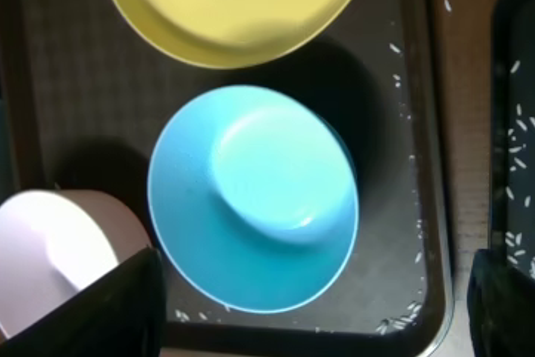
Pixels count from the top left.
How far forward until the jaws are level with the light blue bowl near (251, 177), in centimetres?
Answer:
The light blue bowl near (251, 177) is 18.0 cm ahead.
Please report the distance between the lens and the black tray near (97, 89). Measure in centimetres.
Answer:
That's 32.9 cm.
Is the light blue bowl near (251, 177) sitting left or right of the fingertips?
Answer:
Left, that's it.
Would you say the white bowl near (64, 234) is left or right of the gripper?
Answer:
For the white bowl near (64, 234), it's left.
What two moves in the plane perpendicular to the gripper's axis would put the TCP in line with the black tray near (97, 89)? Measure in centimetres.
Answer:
Aligning the claw with the black tray near (97, 89) in the gripper's frame takes 14.9 cm to the left and 5.0 cm down.
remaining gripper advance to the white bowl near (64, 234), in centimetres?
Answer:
20.2 cm.
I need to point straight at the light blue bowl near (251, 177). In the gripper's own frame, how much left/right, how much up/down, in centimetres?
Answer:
To line the gripper up with the light blue bowl near (251, 177) in its own frame, it should move 3.8 cm to the left and 8.6 cm down.
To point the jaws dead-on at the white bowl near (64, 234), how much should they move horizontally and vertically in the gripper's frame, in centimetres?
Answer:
To center the white bowl near (64, 234) on the tool axis, the gripper moves 17.8 cm to the left and 14.9 cm down.
